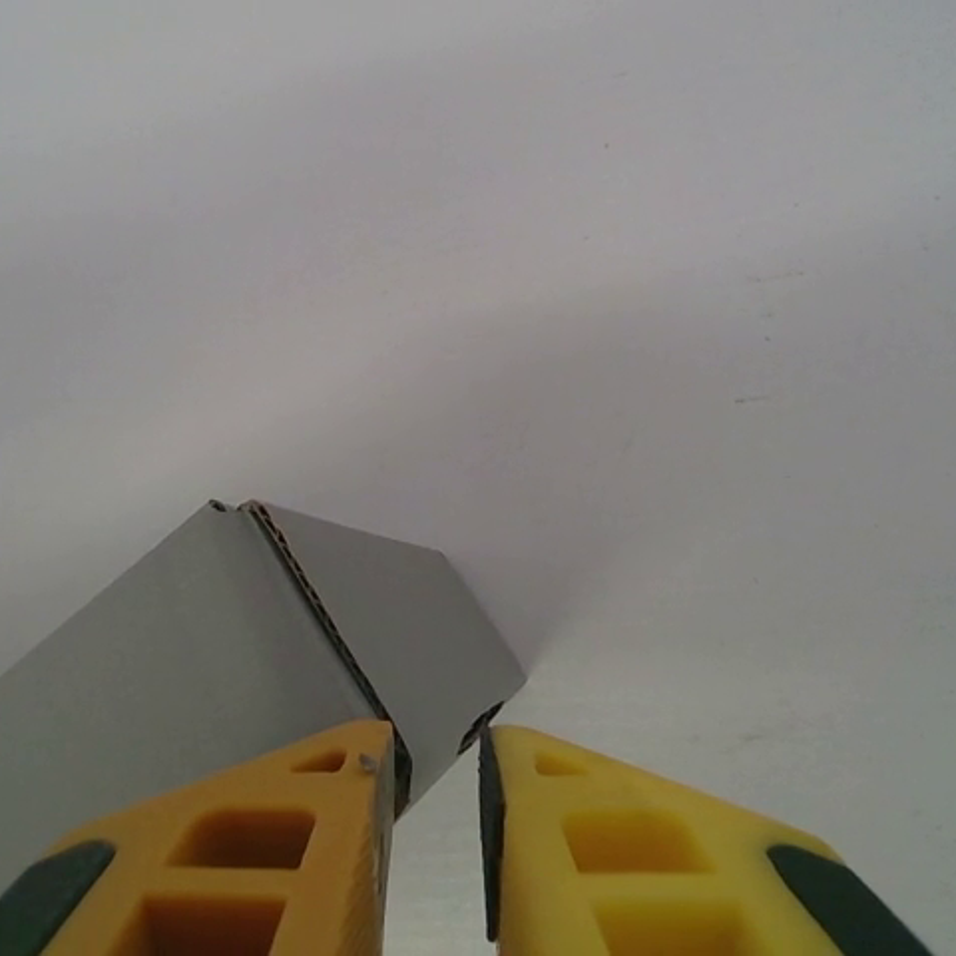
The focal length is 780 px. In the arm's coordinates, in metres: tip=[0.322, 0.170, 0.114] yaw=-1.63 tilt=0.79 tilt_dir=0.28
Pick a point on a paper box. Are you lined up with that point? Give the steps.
Paper box: at (176, 658)
Where the gripper would land if lowered straight down: (577, 737)
Offset right in the image ≈ -0.044 m
Offset up in the image ≈ 0.014 m
Image right, in the arm's axes = (cos(yaw), sin(yaw)) = (cos(-1.63), sin(-1.63)) = (-0.059, -0.998)
Image up, in the arm's axes = (-sin(yaw), cos(yaw)) = (0.998, -0.059)
Move = offset right * image right + offset up * image up = -0.044 * (-0.059, -0.998) + 0.014 * (0.998, -0.059) = (0.017, 0.043) m
Goal = tip + move = (0.322, 0.170) + (0.017, 0.043) = (0.339, 0.213) m
Length of the move = sqrt(0.017^2 + 0.043^2) = 0.046 m
Lined up (within 0.02 m)? 0.046 >= 0.02, so no
